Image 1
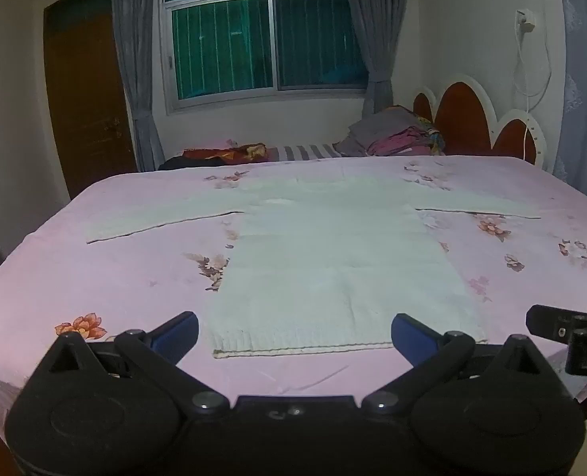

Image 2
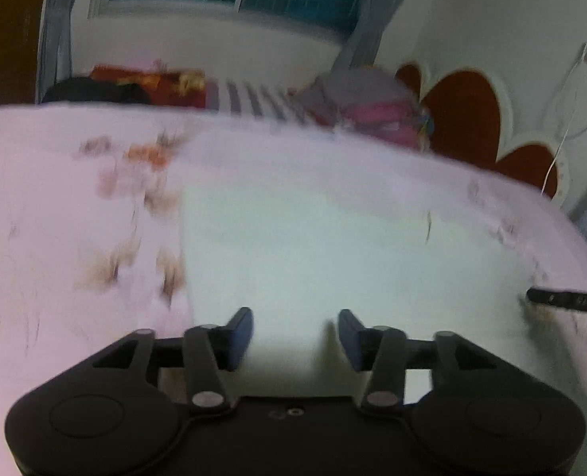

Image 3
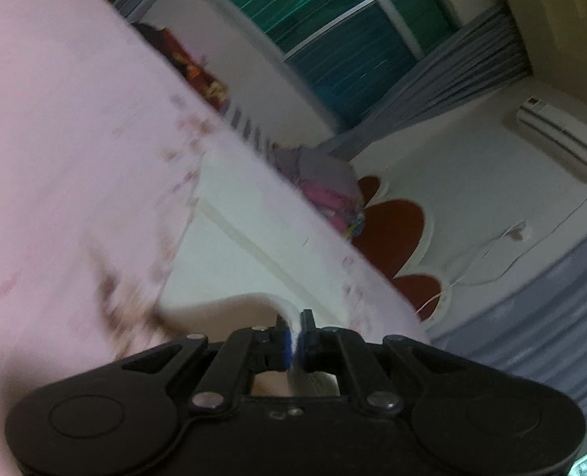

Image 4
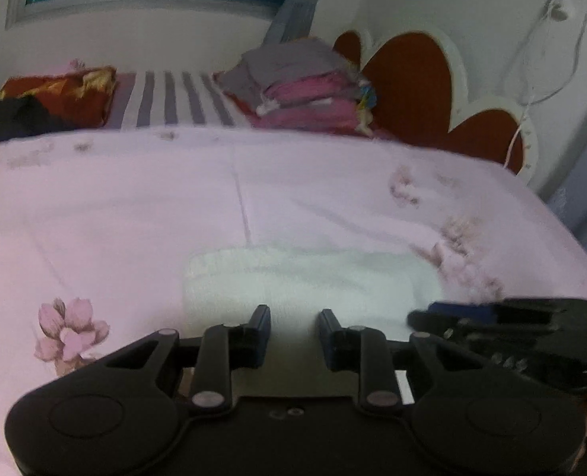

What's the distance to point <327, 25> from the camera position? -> 1.46m
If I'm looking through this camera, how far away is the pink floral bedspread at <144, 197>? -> 0.22m
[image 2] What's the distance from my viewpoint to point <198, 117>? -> 0.36m
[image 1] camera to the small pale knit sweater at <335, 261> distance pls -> 0.46m
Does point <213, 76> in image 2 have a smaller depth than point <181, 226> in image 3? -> no
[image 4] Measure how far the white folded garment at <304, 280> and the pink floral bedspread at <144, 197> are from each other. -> 0.15m
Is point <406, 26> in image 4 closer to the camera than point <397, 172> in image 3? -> yes
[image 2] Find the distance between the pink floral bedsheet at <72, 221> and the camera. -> 0.18m
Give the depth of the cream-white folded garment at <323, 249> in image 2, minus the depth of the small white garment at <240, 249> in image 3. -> -0.16m
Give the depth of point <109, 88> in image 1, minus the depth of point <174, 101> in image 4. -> 0.79m
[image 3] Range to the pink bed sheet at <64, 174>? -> 0.21m
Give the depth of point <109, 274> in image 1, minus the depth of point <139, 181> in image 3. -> 0.16m
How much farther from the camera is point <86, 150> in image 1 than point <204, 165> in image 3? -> 1.60m
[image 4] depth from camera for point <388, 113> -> 1.28m
